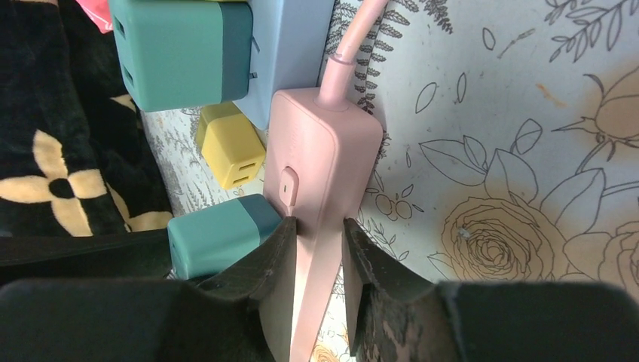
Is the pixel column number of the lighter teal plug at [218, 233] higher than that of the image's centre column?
no

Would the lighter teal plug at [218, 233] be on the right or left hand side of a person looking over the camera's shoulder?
left

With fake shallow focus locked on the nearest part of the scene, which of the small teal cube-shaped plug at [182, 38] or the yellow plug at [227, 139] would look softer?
the yellow plug

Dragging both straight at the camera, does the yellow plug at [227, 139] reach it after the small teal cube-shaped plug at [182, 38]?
yes

